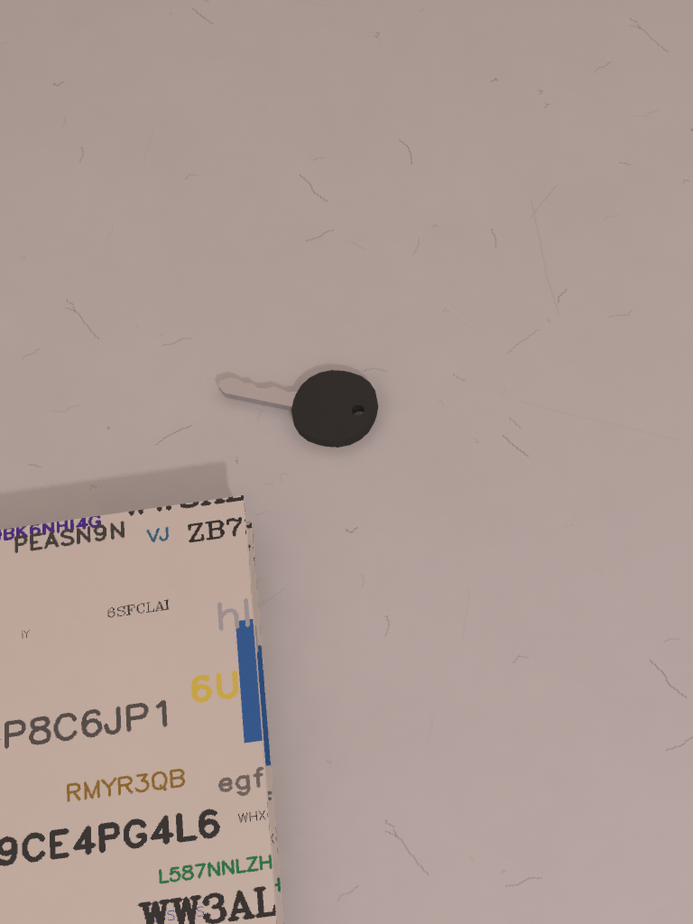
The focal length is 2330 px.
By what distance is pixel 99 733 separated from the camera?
0.673 meters

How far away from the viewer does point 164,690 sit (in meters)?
0.678

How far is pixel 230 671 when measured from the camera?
67.9cm

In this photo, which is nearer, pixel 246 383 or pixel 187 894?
pixel 187 894

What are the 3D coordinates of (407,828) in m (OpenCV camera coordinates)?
(0.017, 0.105, 0.664)

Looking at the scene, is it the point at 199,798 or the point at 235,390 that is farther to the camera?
the point at 235,390

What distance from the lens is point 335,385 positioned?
2.449 feet

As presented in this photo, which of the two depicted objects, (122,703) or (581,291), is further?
(581,291)

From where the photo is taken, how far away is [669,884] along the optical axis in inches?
25.41

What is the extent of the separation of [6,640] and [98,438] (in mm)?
86

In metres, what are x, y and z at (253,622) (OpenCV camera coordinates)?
(-0.028, 0.047, 0.687)

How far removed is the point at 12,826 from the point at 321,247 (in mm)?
230

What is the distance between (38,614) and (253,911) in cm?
11.9

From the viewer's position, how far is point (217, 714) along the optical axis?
2.204ft

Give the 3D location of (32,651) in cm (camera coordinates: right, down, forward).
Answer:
(-9.3, 5.6, 69.1)

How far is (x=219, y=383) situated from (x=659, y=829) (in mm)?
207

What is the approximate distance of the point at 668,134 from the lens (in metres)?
0.790

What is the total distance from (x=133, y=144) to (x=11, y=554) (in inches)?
7.01

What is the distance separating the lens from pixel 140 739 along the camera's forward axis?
0.670 metres

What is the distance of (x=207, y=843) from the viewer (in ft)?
2.133

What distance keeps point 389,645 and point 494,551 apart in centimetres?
4.4
